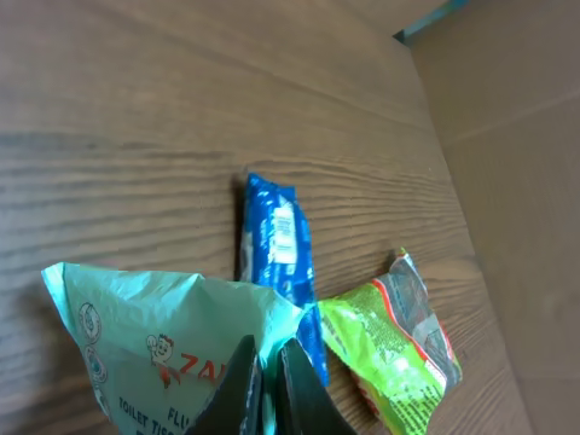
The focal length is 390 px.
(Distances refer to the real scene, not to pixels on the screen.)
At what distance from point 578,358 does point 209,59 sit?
24.34 inches

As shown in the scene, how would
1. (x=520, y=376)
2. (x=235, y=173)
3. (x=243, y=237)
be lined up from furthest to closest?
(x=520, y=376)
(x=235, y=173)
(x=243, y=237)

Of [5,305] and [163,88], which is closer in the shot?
[5,305]

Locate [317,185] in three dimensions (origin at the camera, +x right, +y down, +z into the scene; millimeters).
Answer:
(25, -30, 365)

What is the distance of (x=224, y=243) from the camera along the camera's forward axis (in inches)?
10.28

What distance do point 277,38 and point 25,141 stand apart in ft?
0.924

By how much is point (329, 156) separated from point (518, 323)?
430 mm

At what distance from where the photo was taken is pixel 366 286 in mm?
324

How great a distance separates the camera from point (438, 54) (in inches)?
27.12

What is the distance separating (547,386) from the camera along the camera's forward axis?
582 mm

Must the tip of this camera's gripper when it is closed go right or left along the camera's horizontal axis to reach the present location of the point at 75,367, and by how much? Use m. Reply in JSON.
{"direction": "left", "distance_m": 0.092}

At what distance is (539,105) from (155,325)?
2.178 feet

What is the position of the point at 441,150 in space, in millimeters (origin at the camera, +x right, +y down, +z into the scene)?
(258, -115, 681)

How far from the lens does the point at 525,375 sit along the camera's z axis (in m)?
0.599

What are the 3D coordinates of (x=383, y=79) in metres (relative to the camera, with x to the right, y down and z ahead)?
(0.137, -0.204, 0.584)

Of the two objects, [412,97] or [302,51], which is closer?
[302,51]

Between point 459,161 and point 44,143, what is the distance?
624 millimetres

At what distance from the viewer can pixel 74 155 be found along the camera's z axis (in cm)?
20.3

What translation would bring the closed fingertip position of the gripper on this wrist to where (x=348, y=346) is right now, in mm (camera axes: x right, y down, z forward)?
(46, 56, 182)

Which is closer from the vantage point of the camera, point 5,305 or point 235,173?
point 5,305

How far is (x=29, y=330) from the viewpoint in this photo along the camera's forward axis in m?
0.164

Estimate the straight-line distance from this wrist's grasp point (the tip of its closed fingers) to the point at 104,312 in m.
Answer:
0.064

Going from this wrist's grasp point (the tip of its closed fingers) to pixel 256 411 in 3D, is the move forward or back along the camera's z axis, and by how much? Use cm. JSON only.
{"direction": "back", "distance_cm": 2.4}

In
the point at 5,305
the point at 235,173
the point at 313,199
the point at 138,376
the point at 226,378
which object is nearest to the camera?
the point at 226,378

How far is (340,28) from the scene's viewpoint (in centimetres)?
52.5

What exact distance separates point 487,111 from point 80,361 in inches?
26.12

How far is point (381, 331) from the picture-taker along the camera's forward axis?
0.295 m
